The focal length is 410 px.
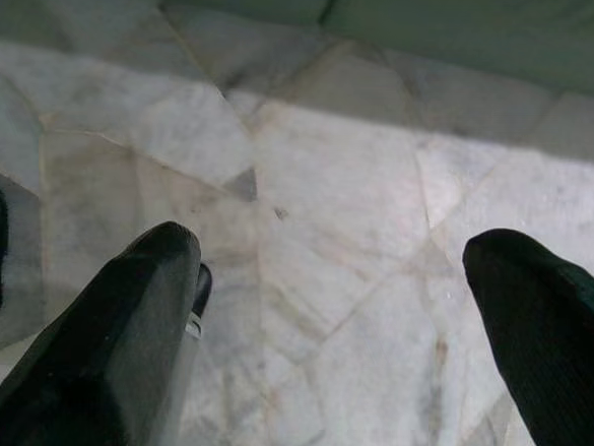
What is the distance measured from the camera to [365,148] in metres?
0.679

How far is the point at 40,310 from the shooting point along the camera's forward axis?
0.618 meters

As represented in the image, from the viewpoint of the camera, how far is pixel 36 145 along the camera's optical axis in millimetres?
606

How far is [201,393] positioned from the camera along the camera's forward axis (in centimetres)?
66.0

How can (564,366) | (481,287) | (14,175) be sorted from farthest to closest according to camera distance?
(14,175)
(481,287)
(564,366)

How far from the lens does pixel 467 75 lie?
700 millimetres

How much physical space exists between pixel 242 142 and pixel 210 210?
4.62 inches

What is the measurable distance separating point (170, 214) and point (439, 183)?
1.475 ft

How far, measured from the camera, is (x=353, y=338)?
693 millimetres

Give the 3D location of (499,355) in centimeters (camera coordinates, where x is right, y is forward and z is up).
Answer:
(4.4, 9.0, -2.9)

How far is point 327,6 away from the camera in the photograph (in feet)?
1.689

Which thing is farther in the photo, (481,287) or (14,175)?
(14,175)

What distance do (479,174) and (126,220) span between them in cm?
58.4

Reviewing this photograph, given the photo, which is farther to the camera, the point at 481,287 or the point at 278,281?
the point at 278,281

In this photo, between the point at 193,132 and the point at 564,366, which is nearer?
the point at 564,366

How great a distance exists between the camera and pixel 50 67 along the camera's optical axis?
0.603 metres

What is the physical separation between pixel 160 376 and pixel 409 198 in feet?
2.183

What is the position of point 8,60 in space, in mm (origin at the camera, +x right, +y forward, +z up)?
(-422, 602, 238)

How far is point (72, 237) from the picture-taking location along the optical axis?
61.5 centimetres

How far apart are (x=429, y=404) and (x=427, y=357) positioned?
8.5cm

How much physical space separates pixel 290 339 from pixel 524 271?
626 millimetres

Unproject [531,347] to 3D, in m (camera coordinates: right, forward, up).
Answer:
(0.043, 0.075, -0.023)

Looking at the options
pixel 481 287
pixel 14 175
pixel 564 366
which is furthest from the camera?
pixel 14 175
